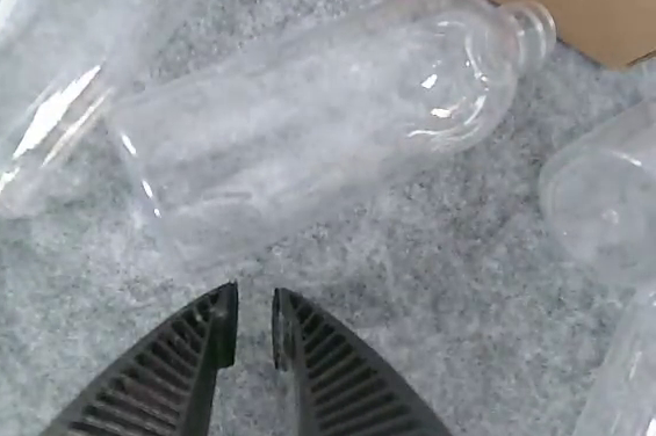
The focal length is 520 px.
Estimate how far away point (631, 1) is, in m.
0.140
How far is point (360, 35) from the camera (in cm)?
15.0
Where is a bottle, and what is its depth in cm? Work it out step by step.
Position in the image: (242, 153)
Endpoints: (140, 195), (554, 25)
Span in pixels = sqrt((554 - 140)^2 + (195 - 25)^2) = 448 px
Physical span ≈ 13.2 cm
Depth = focal length * physical span / span in pixels = 520 * 13.2 / 448 = 15.3 cm
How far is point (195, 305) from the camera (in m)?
0.118
